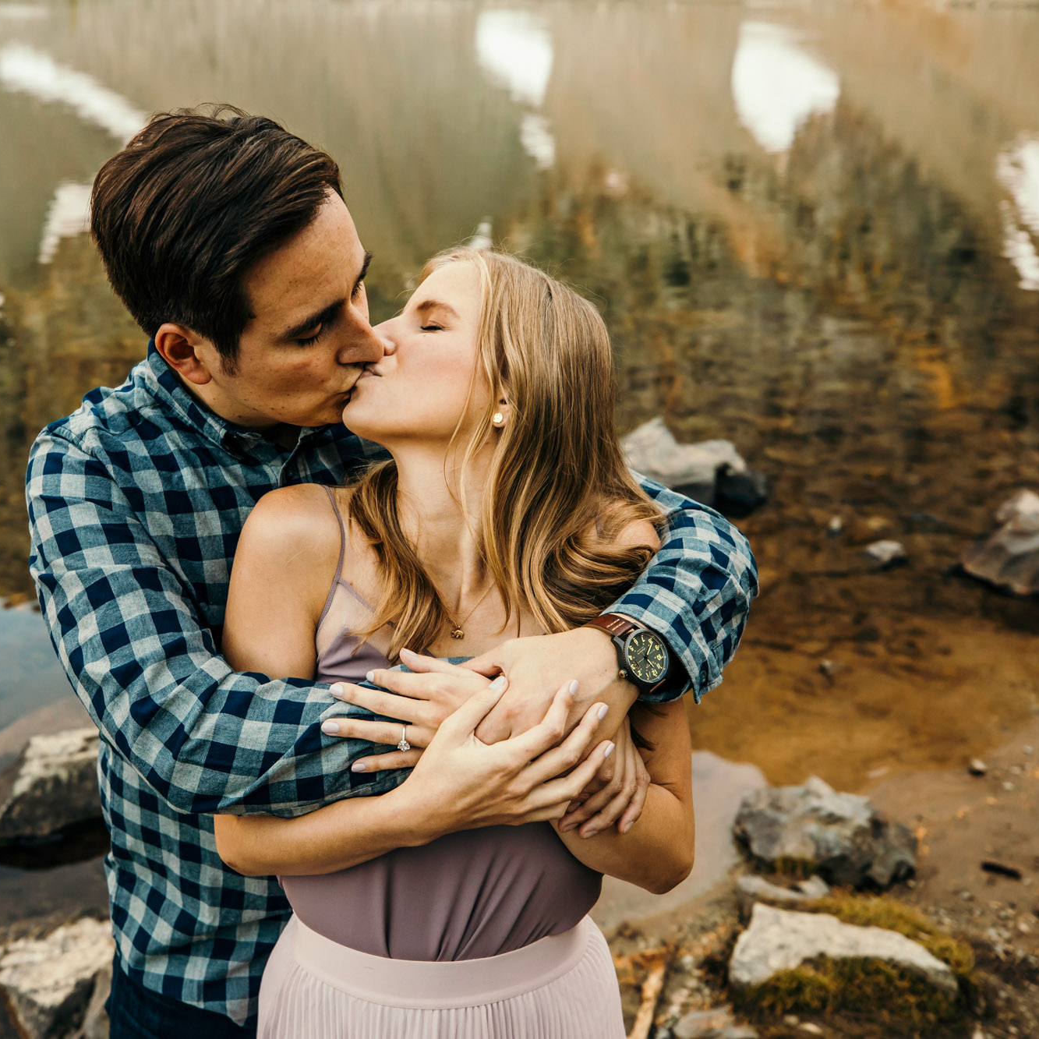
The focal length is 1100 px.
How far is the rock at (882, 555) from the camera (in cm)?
688.7
